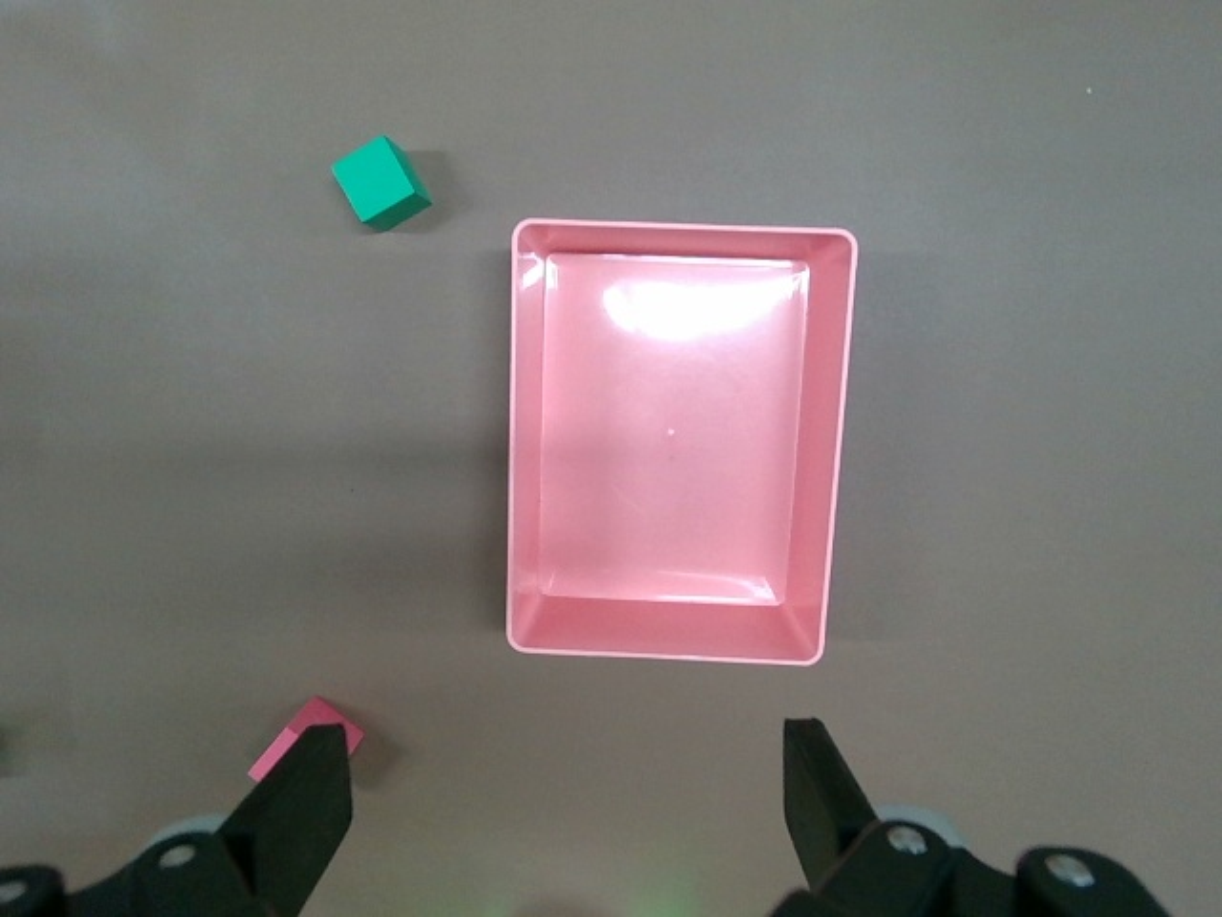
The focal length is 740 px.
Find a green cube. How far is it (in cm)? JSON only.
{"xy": [384, 190], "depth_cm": 55.6}
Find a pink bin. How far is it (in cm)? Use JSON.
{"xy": [680, 352], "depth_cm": 62.1}
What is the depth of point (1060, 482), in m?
0.625
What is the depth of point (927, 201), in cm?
59.2
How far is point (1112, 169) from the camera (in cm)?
58.1
